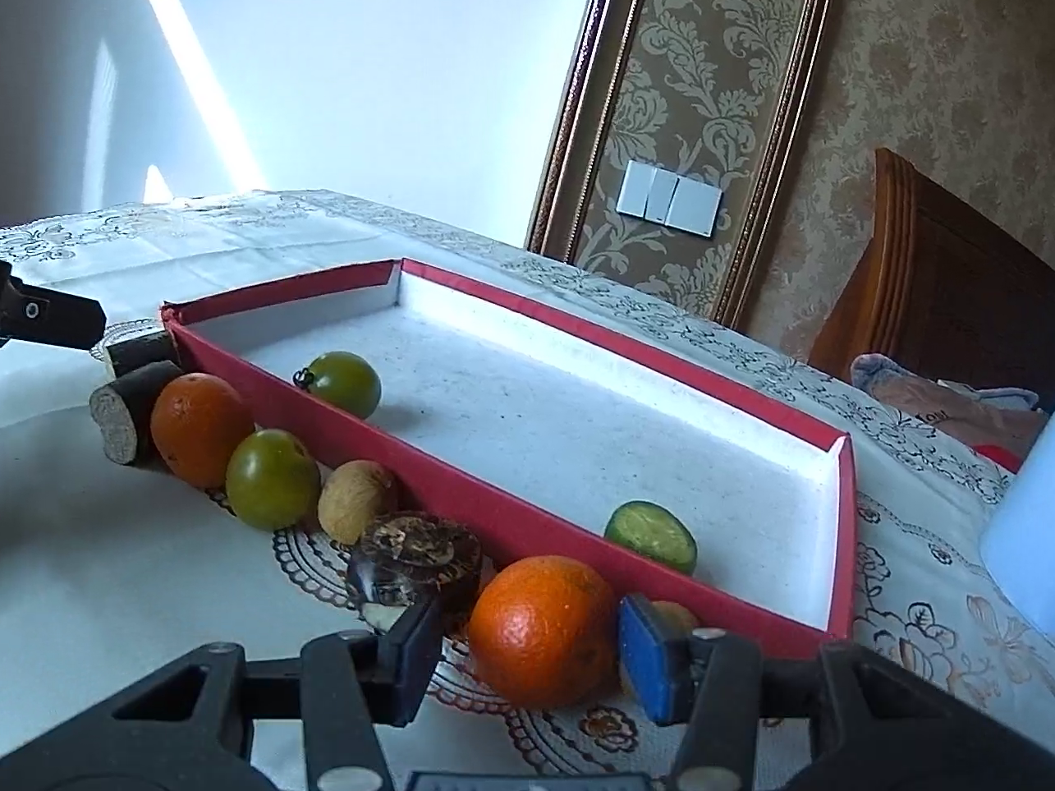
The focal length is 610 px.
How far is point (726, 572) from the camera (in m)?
0.237
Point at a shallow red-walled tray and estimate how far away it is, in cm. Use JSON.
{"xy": [517, 422], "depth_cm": 30.5}
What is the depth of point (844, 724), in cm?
6.2
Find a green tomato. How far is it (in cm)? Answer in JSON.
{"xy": [271, 485], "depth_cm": 18.8}
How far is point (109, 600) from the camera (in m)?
0.151
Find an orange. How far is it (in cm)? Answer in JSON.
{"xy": [540, 629], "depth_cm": 13.0}
